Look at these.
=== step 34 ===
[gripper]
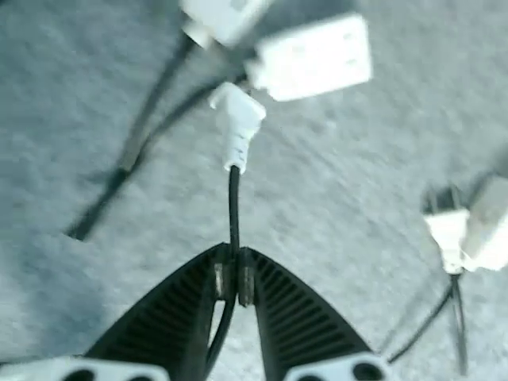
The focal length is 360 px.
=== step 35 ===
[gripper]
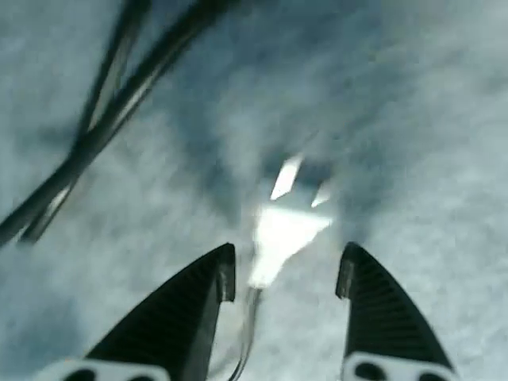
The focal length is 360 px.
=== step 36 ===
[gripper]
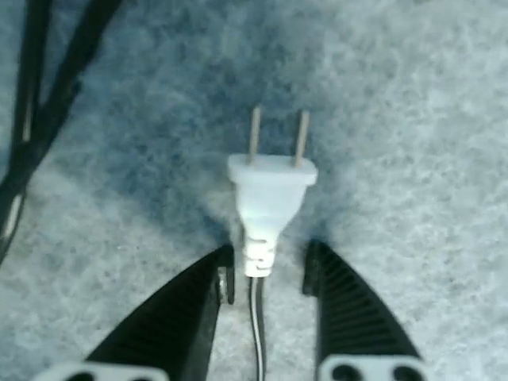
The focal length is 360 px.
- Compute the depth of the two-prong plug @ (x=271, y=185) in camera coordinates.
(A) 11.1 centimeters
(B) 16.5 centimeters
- (A) 11.1 centimeters
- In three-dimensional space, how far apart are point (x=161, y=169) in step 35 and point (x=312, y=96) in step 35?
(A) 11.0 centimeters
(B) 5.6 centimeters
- (B) 5.6 centimeters
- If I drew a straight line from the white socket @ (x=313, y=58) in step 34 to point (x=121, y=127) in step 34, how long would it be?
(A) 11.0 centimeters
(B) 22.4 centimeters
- (A) 11.0 centimeters
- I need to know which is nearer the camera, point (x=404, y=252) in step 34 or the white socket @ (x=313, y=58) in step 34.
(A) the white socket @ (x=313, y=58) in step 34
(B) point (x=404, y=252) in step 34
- (A) the white socket @ (x=313, y=58) in step 34
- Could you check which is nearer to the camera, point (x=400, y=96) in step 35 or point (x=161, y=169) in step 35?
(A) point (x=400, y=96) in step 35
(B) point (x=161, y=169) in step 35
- (A) point (x=400, y=96) in step 35
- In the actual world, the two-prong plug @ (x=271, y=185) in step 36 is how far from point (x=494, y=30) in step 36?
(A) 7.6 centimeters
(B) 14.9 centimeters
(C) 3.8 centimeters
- (A) 7.6 centimeters
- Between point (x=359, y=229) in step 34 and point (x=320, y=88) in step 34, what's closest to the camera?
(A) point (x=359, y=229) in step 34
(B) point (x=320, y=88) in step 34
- (B) point (x=320, y=88) in step 34
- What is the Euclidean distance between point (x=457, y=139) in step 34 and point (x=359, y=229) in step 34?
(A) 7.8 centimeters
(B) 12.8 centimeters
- (A) 7.8 centimeters
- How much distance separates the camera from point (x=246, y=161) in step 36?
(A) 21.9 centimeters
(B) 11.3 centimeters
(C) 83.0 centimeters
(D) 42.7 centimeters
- (B) 11.3 centimeters
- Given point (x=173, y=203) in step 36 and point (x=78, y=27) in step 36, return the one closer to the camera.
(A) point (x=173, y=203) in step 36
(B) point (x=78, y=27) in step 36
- (B) point (x=78, y=27) in step 36
